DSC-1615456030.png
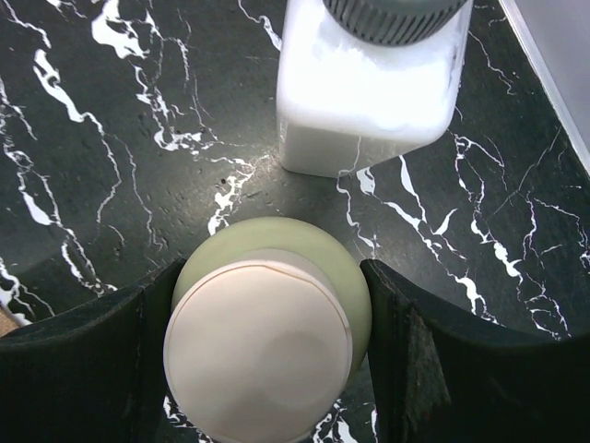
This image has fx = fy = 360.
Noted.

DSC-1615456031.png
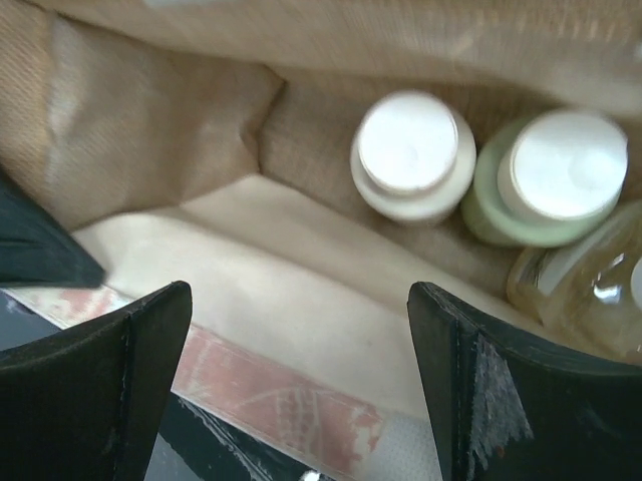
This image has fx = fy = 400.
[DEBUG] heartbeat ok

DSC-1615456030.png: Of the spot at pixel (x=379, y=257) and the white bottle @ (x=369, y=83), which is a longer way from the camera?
The spot at pixel (x=379, y=257)
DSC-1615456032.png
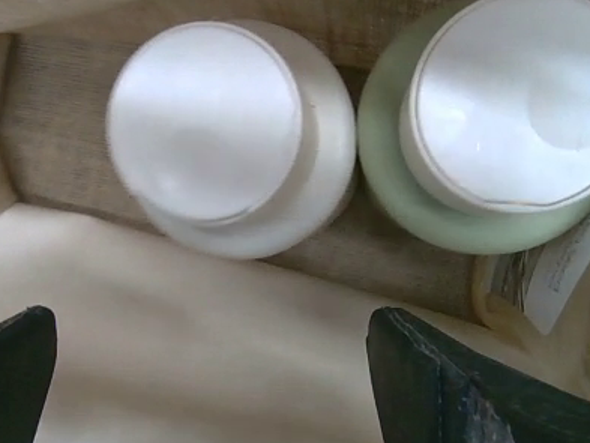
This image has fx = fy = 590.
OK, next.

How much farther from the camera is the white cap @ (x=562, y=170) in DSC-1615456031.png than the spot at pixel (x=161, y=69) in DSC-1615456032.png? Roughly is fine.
3 cm
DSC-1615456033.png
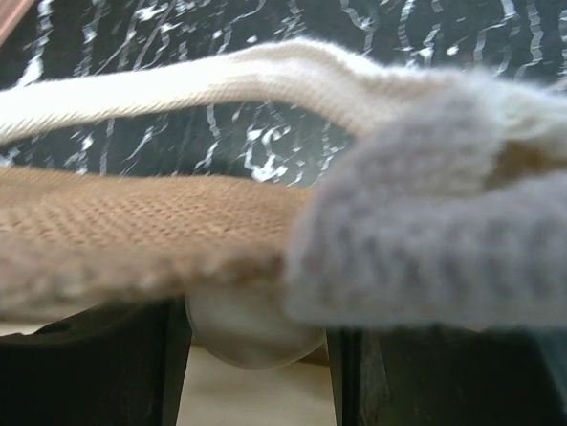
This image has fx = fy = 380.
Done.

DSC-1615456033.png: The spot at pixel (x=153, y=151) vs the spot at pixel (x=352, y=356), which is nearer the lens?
The spot at pixel (x=352, y=356)
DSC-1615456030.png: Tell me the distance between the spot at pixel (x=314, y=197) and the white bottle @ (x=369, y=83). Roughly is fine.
16 cm
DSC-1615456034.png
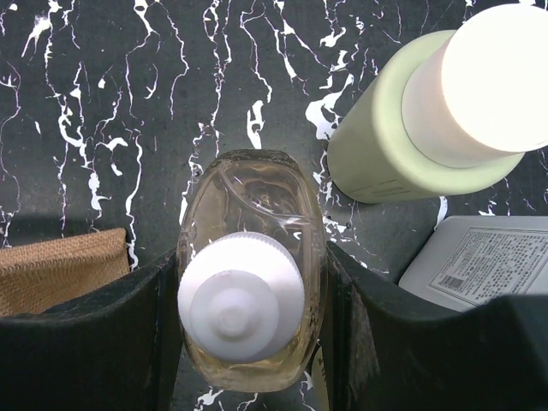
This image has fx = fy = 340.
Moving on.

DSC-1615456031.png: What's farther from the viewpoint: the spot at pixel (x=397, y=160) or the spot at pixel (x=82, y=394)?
The spot at pixel (x=397, y=160)
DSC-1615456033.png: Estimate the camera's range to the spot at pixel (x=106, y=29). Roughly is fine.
28 cm
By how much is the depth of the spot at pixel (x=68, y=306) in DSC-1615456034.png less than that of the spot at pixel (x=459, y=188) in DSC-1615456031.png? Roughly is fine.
13 cm
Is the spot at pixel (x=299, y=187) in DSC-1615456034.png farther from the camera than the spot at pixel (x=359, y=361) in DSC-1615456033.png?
Yes
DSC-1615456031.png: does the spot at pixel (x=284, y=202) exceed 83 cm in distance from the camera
No
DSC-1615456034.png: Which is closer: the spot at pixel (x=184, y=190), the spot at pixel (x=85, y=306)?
The spot at pixel (x=85, y=306)
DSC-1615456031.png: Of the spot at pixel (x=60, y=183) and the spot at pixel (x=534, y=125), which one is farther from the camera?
The spot at pixel (x=60, y=183)
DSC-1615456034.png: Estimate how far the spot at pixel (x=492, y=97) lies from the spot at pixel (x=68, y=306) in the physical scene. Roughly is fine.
13 cm
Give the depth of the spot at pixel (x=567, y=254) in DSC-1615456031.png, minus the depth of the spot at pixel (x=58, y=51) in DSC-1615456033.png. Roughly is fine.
-8 cm
